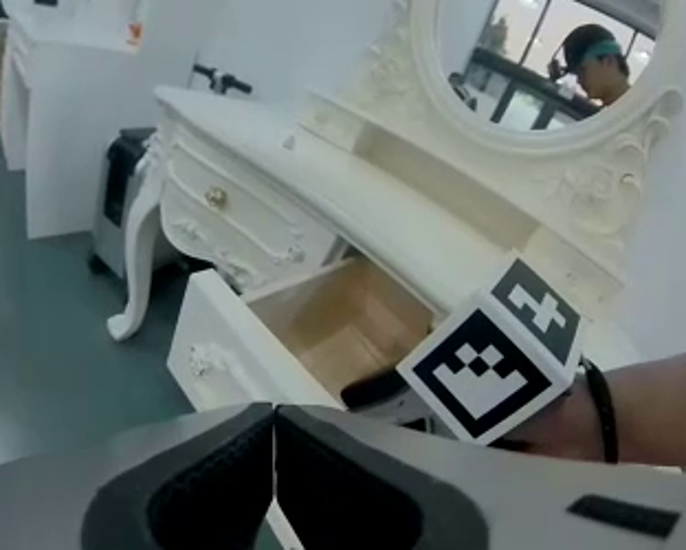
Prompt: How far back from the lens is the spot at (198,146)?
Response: 0.472 metres

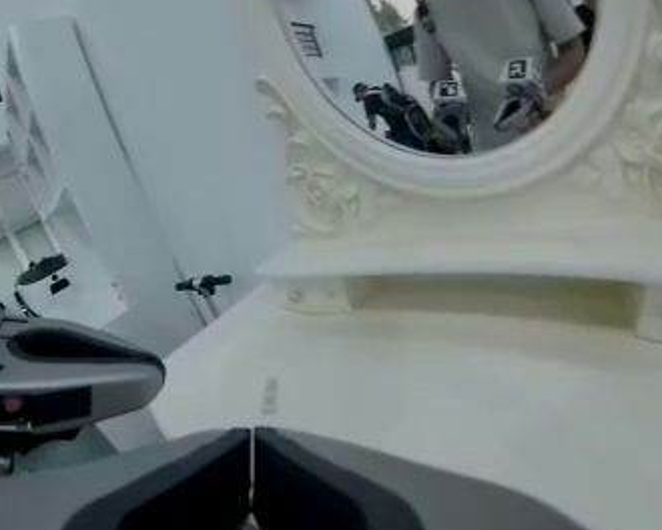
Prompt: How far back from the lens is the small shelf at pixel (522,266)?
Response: 0.326 metres

